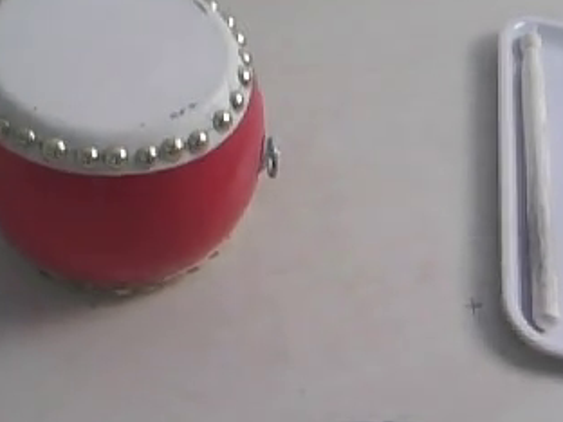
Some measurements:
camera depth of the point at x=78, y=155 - 36.8 cm
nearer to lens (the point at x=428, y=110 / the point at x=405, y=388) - the point at x=405, y=388
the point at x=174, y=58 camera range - 39.8 cm
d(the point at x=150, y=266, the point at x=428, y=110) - 21.9 cm
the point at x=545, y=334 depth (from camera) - 45.0 cm
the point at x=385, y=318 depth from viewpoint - 45.2 cm
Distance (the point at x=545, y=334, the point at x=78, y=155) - 24.8 cm
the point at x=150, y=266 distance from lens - 41.7 cm
